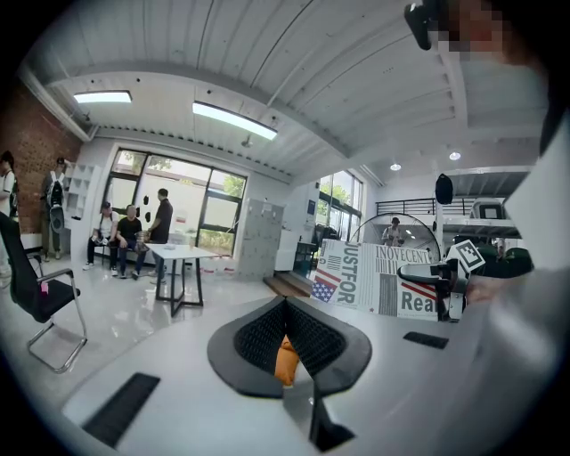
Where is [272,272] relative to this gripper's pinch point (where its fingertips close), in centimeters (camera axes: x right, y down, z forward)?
(-28.3, 98.2, 312.5)

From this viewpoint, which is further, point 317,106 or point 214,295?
point 214,295

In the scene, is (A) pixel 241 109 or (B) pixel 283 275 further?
(B) pixel 283 275

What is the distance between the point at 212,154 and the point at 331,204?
458.2 cm

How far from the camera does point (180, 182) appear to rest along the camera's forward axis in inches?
109.19

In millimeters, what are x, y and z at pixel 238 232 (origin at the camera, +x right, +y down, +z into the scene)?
(-1137, 48, 3315)

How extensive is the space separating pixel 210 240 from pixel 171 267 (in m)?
1.165

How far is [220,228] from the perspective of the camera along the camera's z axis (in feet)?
10.950

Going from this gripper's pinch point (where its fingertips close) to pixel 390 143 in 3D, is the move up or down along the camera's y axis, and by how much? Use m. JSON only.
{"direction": "up", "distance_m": 1.389}

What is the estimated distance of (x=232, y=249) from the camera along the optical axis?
11.513ft

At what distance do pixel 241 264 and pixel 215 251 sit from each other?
0.967 metres

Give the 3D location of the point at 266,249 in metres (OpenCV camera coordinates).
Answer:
(-0.391, 0.468, 3.156)

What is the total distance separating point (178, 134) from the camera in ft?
7.022

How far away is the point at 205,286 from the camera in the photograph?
2244mm

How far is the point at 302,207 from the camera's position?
4215mm

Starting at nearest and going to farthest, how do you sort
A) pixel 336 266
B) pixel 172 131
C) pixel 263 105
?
pixel 336 266
pixel 263 105
pixel 172 131

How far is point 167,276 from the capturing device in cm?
214.4

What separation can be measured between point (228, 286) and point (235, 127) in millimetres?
3068

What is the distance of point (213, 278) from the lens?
255.9cm

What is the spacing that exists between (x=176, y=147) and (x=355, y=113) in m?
3.567

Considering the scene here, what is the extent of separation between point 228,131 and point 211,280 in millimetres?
3017

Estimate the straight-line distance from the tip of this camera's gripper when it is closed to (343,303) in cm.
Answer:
16.1

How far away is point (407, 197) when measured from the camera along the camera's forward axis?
5076 millimetres

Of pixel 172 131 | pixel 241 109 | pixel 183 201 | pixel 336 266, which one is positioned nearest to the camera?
pixel 336 266

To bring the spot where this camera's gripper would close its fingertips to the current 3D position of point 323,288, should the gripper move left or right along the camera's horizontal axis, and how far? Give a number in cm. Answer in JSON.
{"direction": "right", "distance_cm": 7.0}

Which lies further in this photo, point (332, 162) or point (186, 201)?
point (186, 201)

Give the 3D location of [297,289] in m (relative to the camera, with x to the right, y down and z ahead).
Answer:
(0.285, 1.151, 2.504)
